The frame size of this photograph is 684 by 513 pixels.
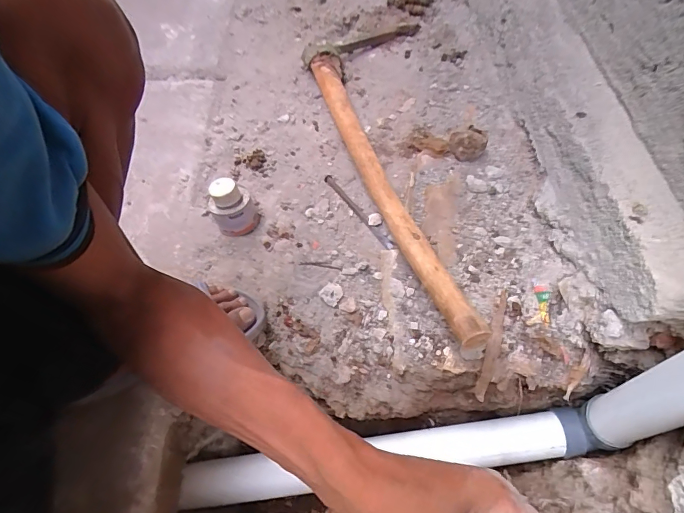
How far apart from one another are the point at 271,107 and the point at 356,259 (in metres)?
0.448

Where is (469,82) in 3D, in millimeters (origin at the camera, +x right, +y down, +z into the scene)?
(252, -343, 768)

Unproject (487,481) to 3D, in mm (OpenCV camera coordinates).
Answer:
(84, 129, 223)

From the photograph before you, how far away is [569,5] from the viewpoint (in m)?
0.597

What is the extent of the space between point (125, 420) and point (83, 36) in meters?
0.428

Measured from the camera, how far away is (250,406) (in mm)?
280

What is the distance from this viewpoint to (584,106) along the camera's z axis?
0.514m

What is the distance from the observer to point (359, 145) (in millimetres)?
685

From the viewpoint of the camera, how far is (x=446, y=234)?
0.598 m

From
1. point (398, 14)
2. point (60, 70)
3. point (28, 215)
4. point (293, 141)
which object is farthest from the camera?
point (398, 14)

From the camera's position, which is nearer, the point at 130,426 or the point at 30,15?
the point at 30,15

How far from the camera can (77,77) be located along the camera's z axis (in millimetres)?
285

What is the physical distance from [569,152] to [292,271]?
17.05 inches

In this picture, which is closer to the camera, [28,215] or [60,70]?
[28,215]

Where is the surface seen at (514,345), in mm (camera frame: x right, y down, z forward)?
(227, 117, 507)

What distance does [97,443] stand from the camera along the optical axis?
507 mm

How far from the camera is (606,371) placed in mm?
492

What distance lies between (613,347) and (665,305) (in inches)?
4.15

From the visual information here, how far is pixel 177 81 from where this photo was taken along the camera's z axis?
3.066 ft

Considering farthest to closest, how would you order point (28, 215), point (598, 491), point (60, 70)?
1. point (598, 491)
2. point (60, 70)
3. point (28, 215)

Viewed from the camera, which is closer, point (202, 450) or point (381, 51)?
point (202, 450)

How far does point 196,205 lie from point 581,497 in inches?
27.97

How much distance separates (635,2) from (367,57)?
577mm
